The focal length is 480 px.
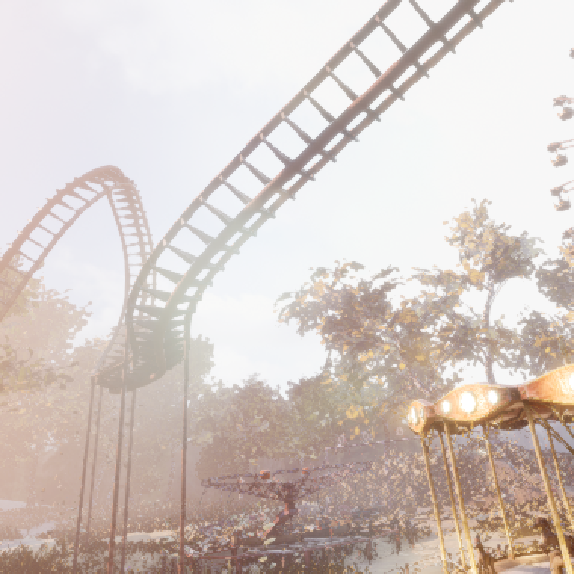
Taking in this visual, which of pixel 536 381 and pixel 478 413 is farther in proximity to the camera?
pixel 478 413

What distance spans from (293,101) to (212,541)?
87.8 feet

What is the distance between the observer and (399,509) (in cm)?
4846

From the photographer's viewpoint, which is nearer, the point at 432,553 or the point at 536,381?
the point at 536,381

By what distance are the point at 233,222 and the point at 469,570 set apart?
11309mm

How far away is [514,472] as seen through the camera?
48.6 m

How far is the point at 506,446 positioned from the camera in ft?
181

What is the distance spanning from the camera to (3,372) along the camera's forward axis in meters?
32.4

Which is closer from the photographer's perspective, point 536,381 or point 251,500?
point 536,381

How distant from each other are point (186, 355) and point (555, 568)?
1338cm

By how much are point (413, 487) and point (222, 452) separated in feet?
93.8

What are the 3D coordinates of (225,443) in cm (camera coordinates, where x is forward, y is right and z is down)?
(7247, -833, 2185)

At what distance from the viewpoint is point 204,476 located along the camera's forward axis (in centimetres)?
6939

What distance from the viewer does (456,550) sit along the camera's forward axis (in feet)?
77.8

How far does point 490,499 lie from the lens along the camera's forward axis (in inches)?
1848

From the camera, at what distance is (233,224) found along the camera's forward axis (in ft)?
49.2

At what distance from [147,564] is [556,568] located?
85.8ft

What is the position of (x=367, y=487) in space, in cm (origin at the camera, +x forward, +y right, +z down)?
(6080, 1015, 2393)

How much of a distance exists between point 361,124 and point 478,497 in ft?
131

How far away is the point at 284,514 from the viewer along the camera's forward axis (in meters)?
29.4

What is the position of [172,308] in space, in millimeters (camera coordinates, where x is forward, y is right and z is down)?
(16694, -3740, 631)

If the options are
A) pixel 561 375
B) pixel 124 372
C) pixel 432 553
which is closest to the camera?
pixel 561 375

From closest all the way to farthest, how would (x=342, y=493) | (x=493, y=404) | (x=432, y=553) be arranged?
(x=493, y=404) < (x=432, y=553) < (x=342, y=493)
